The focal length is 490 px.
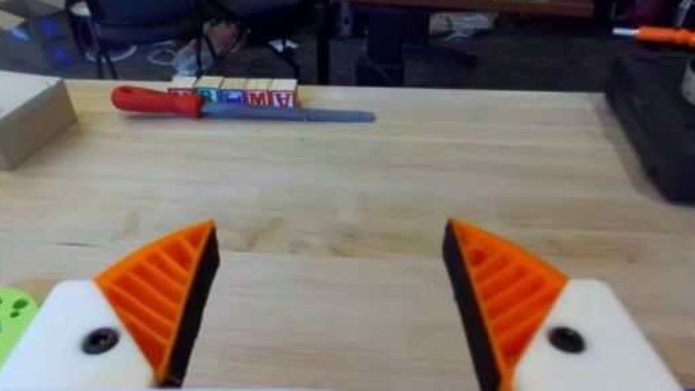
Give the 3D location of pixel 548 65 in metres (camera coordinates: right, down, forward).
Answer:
(1.105, -0.717, 2.796)

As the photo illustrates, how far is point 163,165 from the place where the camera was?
501mm

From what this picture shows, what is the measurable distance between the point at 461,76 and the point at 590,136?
218.9 cm

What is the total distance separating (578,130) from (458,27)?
2847 mm

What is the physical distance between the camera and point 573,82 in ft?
8.629

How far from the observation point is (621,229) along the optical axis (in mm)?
441

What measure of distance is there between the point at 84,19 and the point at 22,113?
279.2 cm

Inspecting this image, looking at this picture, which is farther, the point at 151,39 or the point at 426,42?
the point at 426,42

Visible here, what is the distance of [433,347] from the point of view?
1.109 ft

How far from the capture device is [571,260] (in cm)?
40.9

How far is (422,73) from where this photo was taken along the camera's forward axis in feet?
8.786

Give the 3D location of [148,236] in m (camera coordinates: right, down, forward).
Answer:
(-0.171, 0.035, 0.415)

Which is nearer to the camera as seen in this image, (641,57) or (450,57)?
(641,57)

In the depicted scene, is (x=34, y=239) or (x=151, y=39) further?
(x=151, y=39)

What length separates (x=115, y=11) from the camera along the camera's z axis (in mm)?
2011

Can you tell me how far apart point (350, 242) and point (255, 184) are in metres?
0.122

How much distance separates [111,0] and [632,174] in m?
2.078

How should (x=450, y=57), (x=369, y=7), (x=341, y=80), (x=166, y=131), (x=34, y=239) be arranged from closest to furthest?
1. (x=34, y=239)
2. (x=166, y=131)
3. (x=369, y=7)
4. (x=341, y=80)
5. (x=450, y=57)

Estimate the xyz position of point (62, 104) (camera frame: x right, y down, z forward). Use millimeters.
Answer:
(-323, -103, 544)

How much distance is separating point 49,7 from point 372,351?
10.896ft

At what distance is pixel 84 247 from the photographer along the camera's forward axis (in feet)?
1.318

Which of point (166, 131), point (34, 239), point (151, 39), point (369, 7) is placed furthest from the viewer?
point (151, 39)

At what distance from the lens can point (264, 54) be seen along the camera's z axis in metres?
2.834
